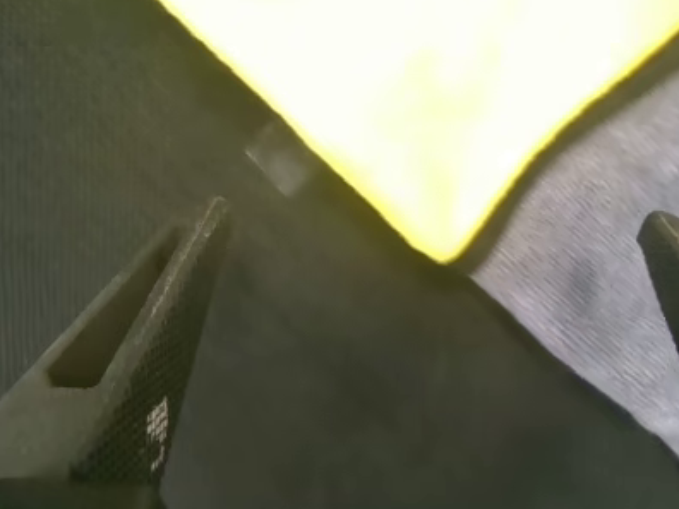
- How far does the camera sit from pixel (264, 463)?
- 18.2 centimeters
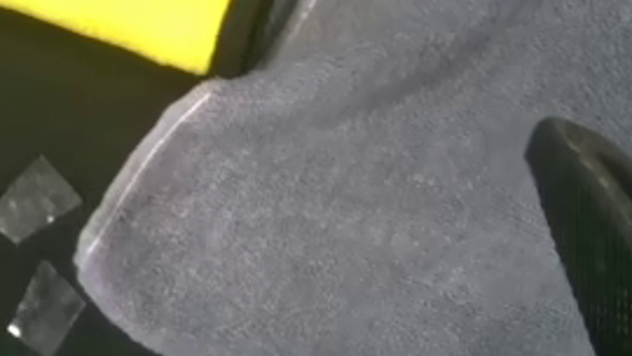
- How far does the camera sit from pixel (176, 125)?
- 23.4 centimeters
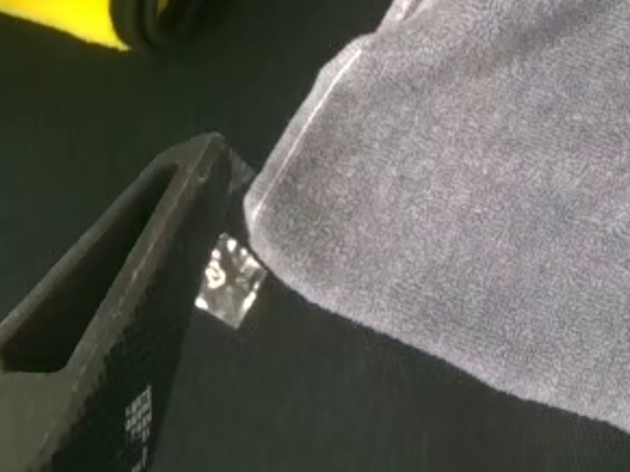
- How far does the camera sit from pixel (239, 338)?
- 25.3 centimeters
